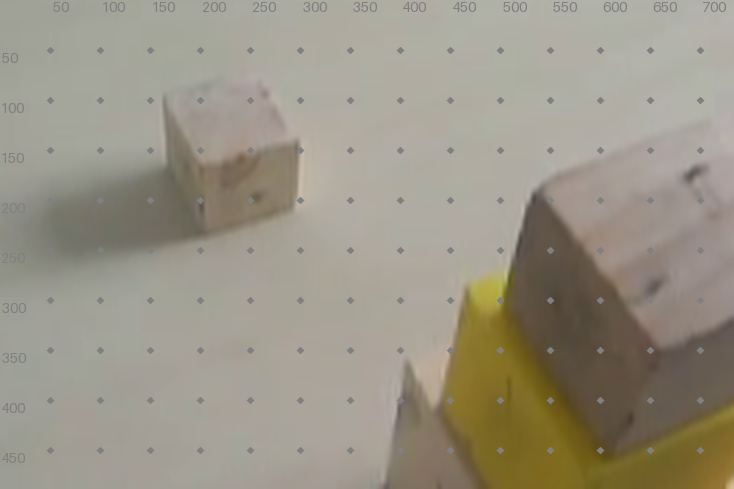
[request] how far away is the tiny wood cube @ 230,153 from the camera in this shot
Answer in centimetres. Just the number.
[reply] 49.0
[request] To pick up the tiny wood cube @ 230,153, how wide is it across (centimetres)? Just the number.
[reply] 4.9
